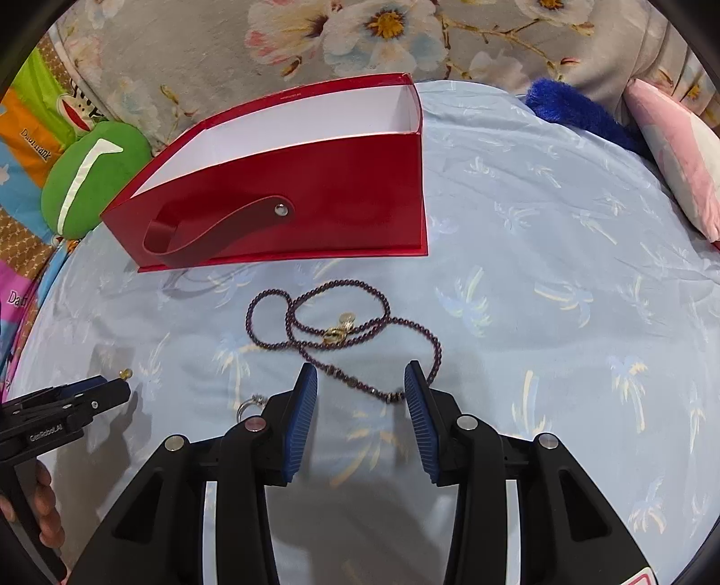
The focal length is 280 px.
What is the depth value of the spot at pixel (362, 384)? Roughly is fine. 15 cm
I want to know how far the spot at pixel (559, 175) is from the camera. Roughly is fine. 25 cm
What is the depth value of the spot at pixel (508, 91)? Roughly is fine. 37 cm
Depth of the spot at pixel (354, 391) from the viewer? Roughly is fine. 15 cm
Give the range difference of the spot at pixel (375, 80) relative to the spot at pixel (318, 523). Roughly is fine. 17 cm
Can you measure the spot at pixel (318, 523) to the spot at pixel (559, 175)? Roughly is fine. 40 cm
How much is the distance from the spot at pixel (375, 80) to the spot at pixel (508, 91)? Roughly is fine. 31 cm
